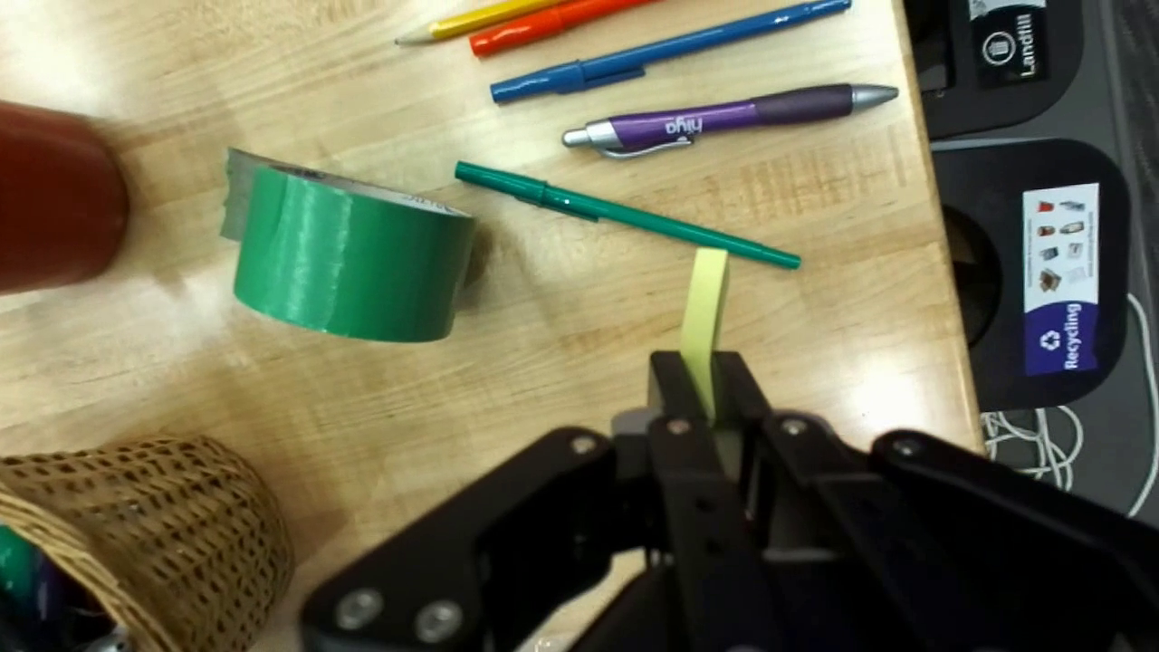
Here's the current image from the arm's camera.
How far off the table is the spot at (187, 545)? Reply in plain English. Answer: It's 0.075 m up.
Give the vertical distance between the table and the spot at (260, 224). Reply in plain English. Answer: It's 0.078 m up.
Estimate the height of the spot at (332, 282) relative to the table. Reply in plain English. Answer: Its height is 0.085 m.
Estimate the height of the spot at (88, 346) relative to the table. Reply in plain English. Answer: It's 0.000 m up.
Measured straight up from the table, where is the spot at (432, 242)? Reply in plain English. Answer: Its height is 0.070 m.
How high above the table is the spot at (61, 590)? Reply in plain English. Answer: Its height is 0.099 m.
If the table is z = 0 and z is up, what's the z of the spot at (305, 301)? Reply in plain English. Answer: It's 0.086 m up.
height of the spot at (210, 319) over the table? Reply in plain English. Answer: Its height is 0.000 m.
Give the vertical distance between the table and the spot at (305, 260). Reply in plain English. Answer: Its height is 0.085 m.
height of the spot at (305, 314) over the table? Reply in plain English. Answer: Its height is 0.086 m.
